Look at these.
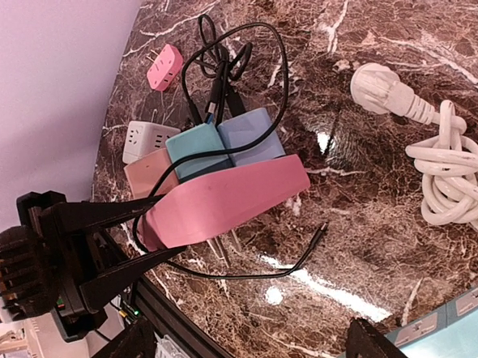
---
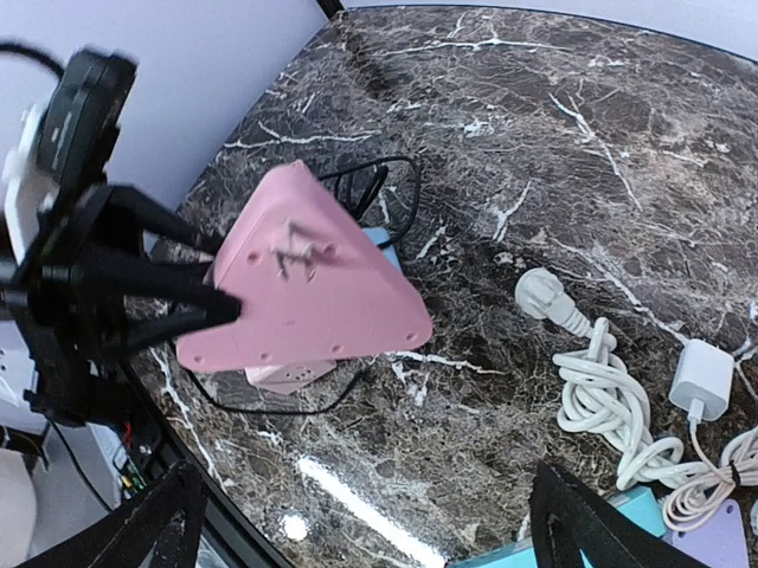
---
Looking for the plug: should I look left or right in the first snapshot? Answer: left
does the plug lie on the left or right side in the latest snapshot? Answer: right
